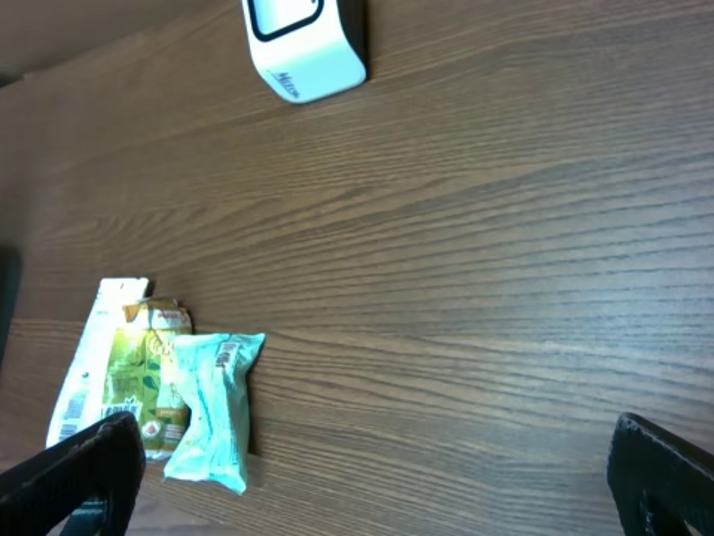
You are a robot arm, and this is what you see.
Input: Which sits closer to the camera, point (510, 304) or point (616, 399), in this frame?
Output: The closer one is point (616, 399).
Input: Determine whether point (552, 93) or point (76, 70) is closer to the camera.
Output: Point (552, 93).
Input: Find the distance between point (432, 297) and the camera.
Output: Roughly 0.35 metres from the viewpoint.
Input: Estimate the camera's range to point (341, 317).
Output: Point (341, 317) sits about 0.39 metres away.
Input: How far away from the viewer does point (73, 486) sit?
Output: Roughly 0.08 metres.
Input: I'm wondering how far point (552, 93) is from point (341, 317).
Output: Best guess: 0.23 metres.
